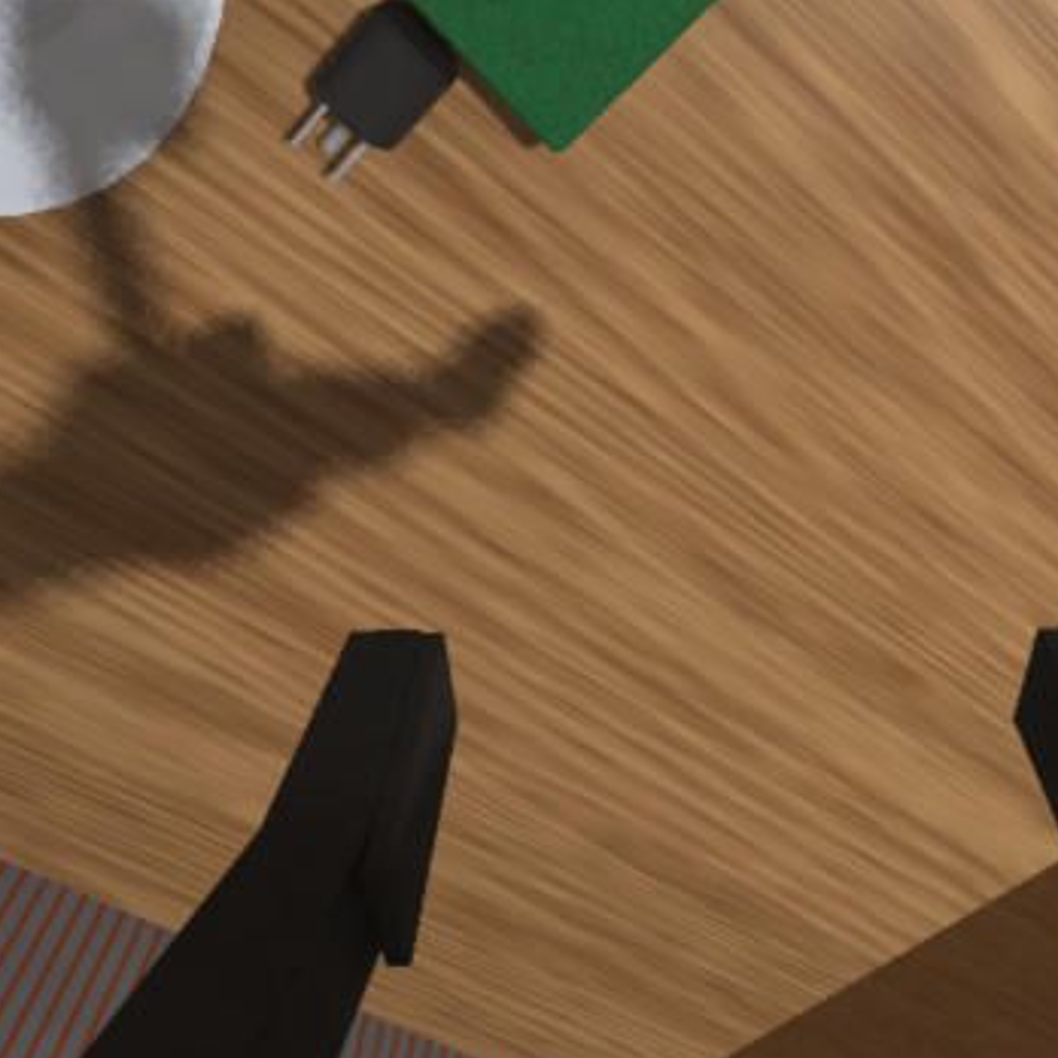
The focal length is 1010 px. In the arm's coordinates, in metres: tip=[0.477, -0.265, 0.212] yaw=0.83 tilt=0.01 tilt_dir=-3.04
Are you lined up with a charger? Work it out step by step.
Charger: at (381, 80)
Where the gripper would land: (678, 160)
Offset right in the image ≈ -0.072 m
Offset up in the image ≈ 0.029 m
Image right, in the arm's axes = (cos(yaw), sin(yaw)) = (cos(0.83), sin(0.83)) = (0.675, 0.738)
Image up, in the arm's axes = (-sin(yaw), cos(yaw)) = (-0.738, 0.675)
Move = offset right × image right + offset up × image up = -0.072 × (0.675, 0.738) + 0.029 × (-0.738, 0.675) = (-0.070, -0.034) m
Goal = tip + move = (0.477, -0.265) + (-0.070, -0.034) = (0.407, -0.299) m
Distance to move = √((-0.070)² + (-0.034)²) = 0.078 m
Lined up (within 0.02 m)? 0.078 ≥ 0.02, so no
